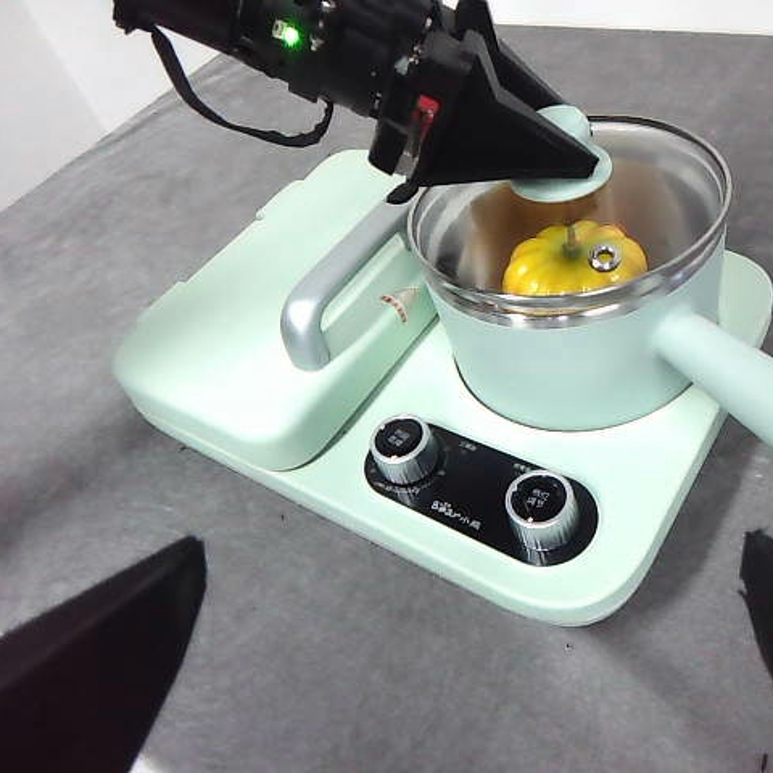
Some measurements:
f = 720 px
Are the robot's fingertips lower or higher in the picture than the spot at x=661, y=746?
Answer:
higher
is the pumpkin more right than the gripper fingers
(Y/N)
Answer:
Y
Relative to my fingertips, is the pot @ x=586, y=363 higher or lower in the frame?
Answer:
higher
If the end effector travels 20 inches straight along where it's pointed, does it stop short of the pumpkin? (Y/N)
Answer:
N
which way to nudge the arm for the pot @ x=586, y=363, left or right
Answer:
right
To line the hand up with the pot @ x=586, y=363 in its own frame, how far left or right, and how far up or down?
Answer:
right: 2.1 inches and down: 1.7 inches
